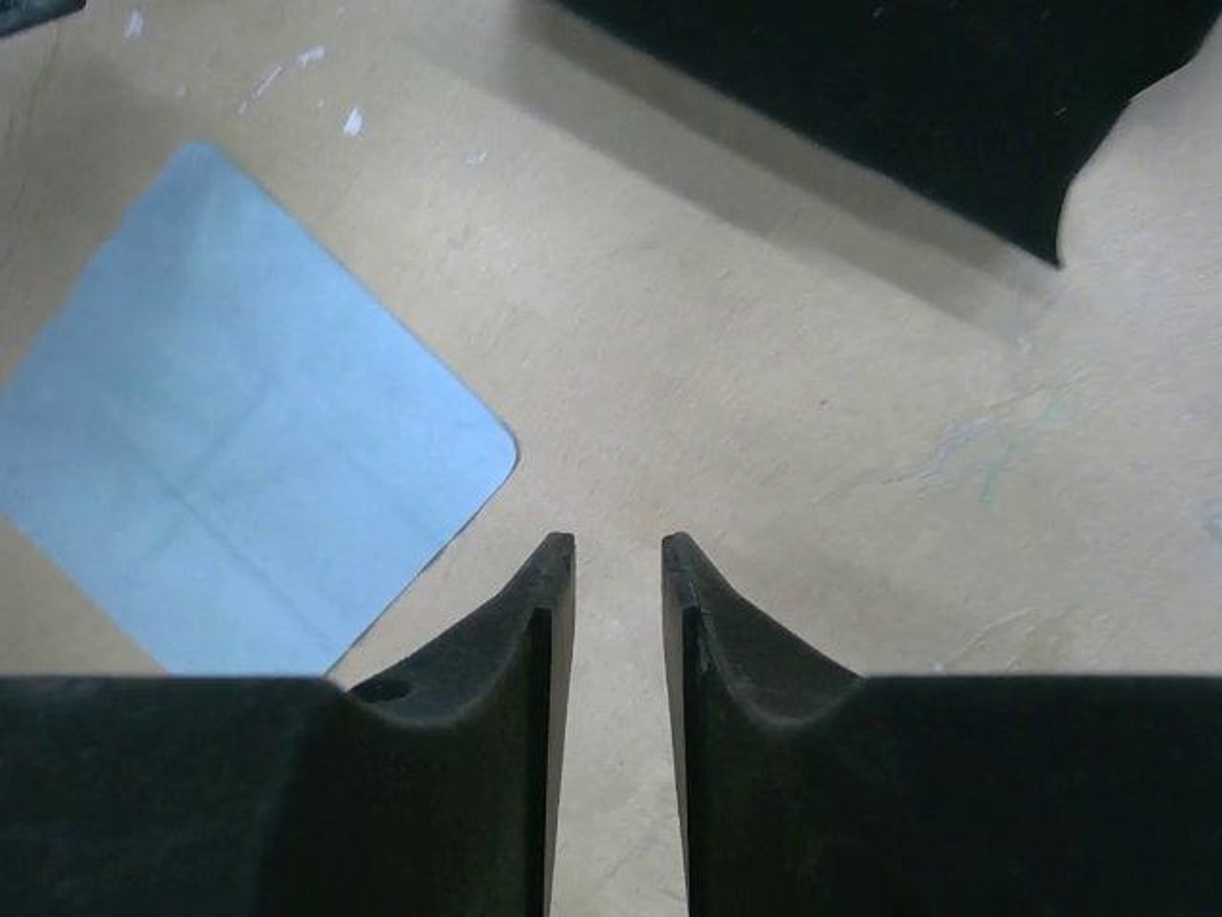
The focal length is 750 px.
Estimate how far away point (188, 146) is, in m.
0.216
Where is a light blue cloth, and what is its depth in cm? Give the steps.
Location: (239, 453)
Endpoints: (73, 296), (393, 598)
Apparent span = √((393 - 73)² + (598 - 296)²) = 440 px
Actual span ≈ 13.6 cm
Distance = focal length · actual span / apparent span = 750 · 13.6 / 440 = 23.2 cm
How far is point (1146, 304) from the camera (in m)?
0.189
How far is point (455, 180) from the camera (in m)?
0.207
